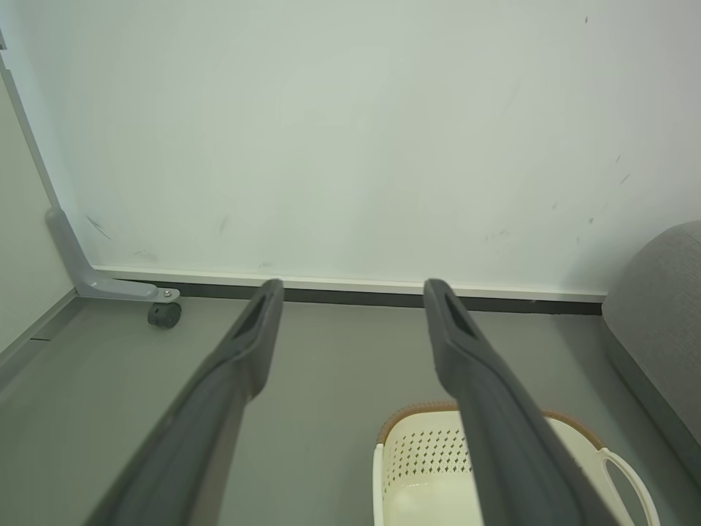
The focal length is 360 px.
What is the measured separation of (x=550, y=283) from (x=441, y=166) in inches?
15.42

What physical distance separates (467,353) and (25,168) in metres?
0.75

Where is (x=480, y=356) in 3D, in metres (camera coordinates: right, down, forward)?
(0.035, 0.025, 0.093)

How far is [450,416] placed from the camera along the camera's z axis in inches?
18.52

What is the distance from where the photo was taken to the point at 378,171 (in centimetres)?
66.3

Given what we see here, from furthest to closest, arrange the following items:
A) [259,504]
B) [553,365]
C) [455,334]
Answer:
[553,365] → [259,504] → [455,334]

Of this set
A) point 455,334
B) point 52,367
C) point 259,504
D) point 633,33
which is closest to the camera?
point 455,334

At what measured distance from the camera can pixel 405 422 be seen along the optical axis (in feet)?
1.51

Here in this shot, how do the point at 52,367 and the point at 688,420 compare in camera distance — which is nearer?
the point at 688,420

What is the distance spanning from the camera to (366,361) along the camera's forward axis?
27.30 inches

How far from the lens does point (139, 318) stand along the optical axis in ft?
2.42

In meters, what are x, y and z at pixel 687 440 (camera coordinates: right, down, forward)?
(0.507, 0.266, 0.494)

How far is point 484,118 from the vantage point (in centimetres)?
61.5

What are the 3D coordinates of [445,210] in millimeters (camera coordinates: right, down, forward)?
(187, -104, 703)

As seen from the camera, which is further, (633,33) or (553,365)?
(553,365)

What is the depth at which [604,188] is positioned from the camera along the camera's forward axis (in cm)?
68.1

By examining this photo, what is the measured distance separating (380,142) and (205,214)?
14.31 inches

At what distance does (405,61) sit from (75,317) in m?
0.81

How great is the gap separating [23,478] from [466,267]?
837mm

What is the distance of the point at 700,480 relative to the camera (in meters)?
0.47

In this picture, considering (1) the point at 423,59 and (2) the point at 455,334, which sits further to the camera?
(1) the point at 423,59

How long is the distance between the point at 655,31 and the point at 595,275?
0.47 meters

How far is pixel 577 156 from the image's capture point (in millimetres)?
649
